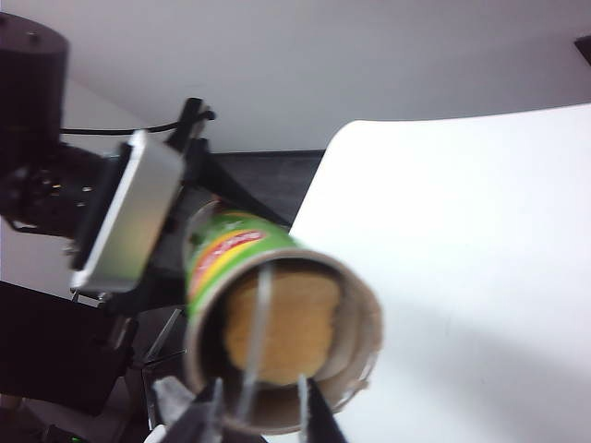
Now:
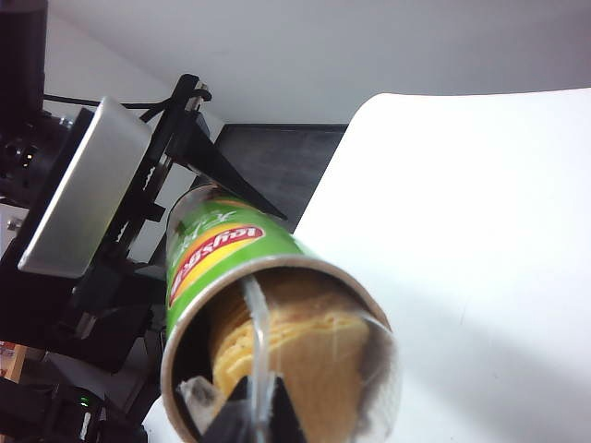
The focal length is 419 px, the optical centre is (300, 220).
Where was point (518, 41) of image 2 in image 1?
[478, 64]
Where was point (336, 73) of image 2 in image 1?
[309, 100]
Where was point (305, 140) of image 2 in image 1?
[281, 167]
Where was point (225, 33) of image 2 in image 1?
[199, 67]
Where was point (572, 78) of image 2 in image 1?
[530, 96]
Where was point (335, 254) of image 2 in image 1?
hidden
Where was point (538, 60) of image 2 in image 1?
[498, 80]
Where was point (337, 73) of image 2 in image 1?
[310, 100]
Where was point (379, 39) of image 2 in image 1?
[349, 67]
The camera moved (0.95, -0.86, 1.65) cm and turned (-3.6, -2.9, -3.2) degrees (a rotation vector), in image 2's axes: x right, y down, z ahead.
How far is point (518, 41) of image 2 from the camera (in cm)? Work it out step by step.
In image 1: (478, 64)
Lens distortion: small
With the camera's turn undone = (478, 64) rotated by (3.6, 2.9, 3.2) degrees = (518, 40)
Disparity in y = 40 - 41 = -1 px, too small to triangulate
Estimated depth: about 90.1 cm
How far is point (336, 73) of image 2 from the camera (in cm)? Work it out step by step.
In image 1: (309, 100)
Lens distortion: small
With the camera's turn undone = (309, 100) rotated by (3.6, 2.9, 3.2) degrees = (338, 72)
Disparity in x = 338 - 336 = 2 px, too small to triangulate
Estimated depth: about 146.8 cm
